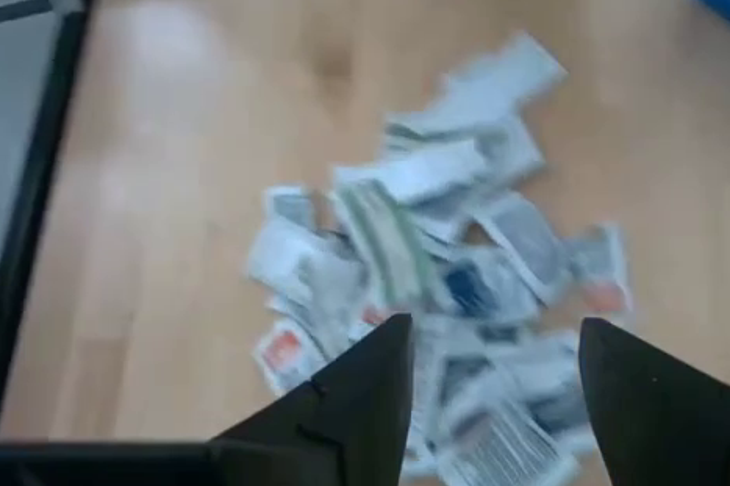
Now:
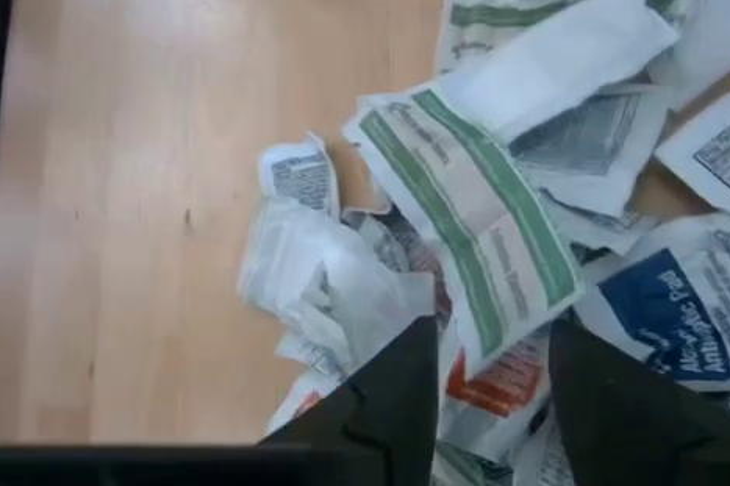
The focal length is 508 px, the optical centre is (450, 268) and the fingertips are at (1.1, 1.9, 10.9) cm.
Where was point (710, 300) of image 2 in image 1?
[488, 284]
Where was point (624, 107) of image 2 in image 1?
[463, 191]
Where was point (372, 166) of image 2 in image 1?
[341, 213]
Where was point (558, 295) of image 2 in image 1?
[416, 275]
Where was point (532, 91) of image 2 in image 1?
[422, 180]
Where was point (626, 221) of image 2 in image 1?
[454, 243]
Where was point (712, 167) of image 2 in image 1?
[498, 226]
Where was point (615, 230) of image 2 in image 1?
[448, 247]
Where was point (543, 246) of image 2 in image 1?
[417, 258]
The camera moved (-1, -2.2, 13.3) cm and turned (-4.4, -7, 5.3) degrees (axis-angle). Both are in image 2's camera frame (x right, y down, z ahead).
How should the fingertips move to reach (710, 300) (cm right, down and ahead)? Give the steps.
Match in image 1: (488, 284)
Lens distortion: small
Without the rotation = (488, 284) rotated by (4.4, 7, -5.3) degrees = (551, 238)
Parallax in x = 551 - 710 = -159 px
Pixels from centre = 551 - 450 = 101 px
Depth = (focal length * move right - pixels from centre * move ahead) / parallax = (508 * (-1) - 101 * 13.3) / (-159) = (-508 - 1343.3) / (-159) = -1851.3 / (-159) = 11.6 cm
Right of the camera = (x - centre x) * depth / focal length = (710 - 450) * 11.6 / 508 = 5.9 cm
Down from the camera = (y - centre y) * depth / focal length = (300 - 268) * 11.6 / 508 = 0.7 cm
Offset = (right, down, depth) - fingertips = (5.9, 0.7, 11.6) - (1.1, 1.9, 10.9) = (4.8, -1.2, 0.7) cm
Would closing now pinch that exact spot? maybe
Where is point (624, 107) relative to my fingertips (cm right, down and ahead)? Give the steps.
Match in image 1: (463, 191)
Lens distortion: small
Without the rotation = (463, 191) rotated by (4.4, 7, -5.3) degrees = (517, 146)
Parallax in x = 517 - 624 = -107 px
Pixels from centre = 517 - 450 = 67 px
Depth = (focal length * move right - pixels from centre * move ahead) / parallax = (508 * (-1) - 67 * 13.3) / (-107) = (-508 - 891.1) / (-107) = -1399.1 / (-107) = 13.1 cm
Right of the camera = (x - centre x) * depth / focal length = (624 - 450) * 13.1 / 508 = 4.5 cm
Down from the camera = (y - centre y) * depth / focal length = (107 - 268) * 13.1 / 508 = -4.2 cm
Offset = (right, down, depth) - fingertips = (4.5, -4.2, 13.1) - (1.1, 1.9, 10.9) = (3.4, -6.1, 2.2) cm
Would closing now pinch that exact spot? no
